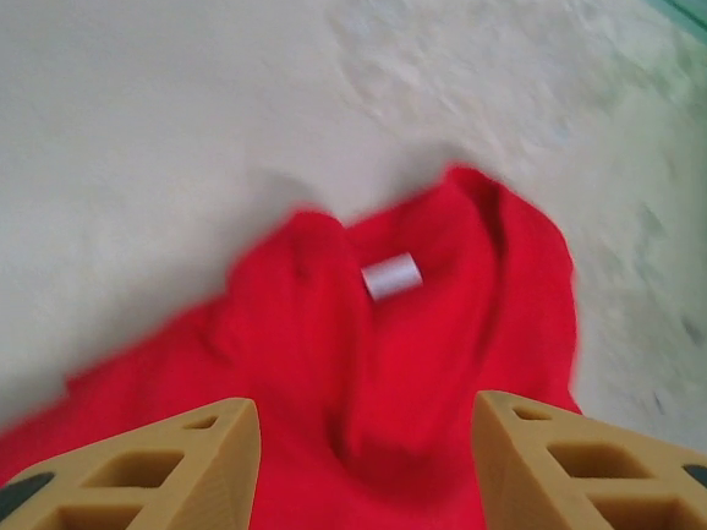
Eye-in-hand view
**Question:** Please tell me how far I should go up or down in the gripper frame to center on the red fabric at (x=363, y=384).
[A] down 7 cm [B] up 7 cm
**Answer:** A

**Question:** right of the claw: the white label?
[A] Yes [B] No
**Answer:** A

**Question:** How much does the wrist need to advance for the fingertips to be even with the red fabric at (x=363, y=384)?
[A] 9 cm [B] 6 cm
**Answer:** A

